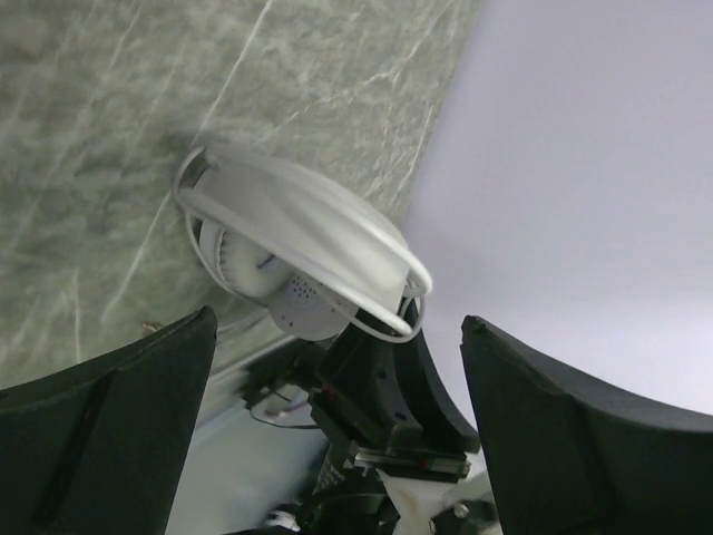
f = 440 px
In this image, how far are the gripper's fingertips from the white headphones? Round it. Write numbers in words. Three inches.
